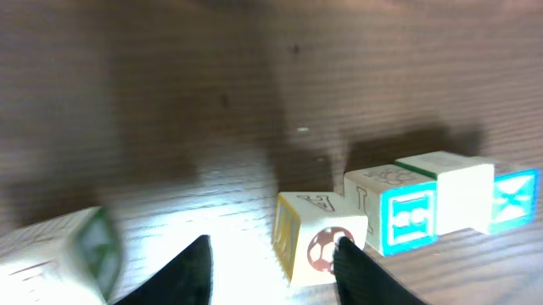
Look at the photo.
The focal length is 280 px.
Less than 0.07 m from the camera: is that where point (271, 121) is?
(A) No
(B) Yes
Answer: A
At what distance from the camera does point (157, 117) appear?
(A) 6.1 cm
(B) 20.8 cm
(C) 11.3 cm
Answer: C
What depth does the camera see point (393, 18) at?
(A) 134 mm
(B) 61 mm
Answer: A
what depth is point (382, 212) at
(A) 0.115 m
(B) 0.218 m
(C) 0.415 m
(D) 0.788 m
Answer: A
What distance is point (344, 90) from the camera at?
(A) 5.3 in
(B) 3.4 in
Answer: A
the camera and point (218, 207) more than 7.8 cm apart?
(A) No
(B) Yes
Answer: B
